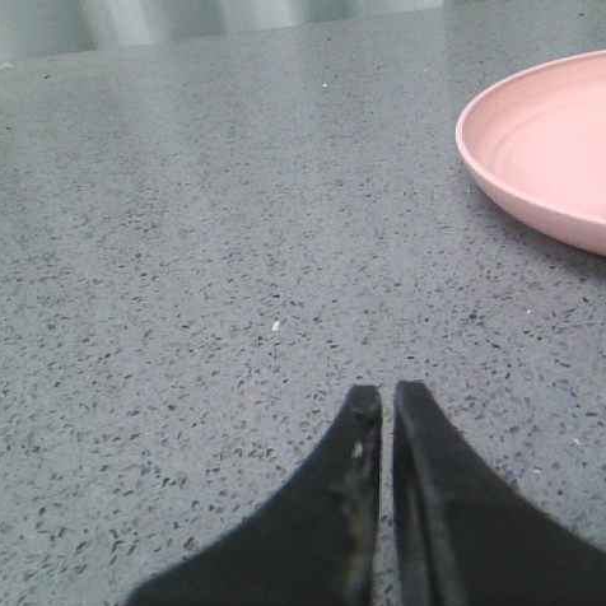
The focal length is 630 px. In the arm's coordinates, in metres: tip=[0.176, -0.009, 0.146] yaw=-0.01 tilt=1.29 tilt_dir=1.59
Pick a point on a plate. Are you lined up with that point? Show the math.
Plate: pixel (549, 153)
Going straight down, the gripper lands at: (391, 578)
Offset right in the image ≈ 0.078 m
Offset up in the image ≈ 0.208 m
Image right, in the arm's axes = (cos(yaw), sin(yaw)) = (cos(-0.01), sin(-0.01)) = (1.000, -0.010)
Image up, in the arm's axes = (-sin(yaw), cos(yaw)) = (0.010, 1.000)
Move = offset right × image right + offset up × image up = 0.078 × (1.000, -0.010) + 0.208 × (0.010, 1.000) = (0.080, 0.207) m
New position = tip + move = (0.176, -0.009) + (0.080, 0.207) = (0.256, 0.198) m
Length of the move = √(0.080² + 0.207²) = 0.222 m
Lined up (within 0.02 m)? 0.222 ≥ 0.02, so no
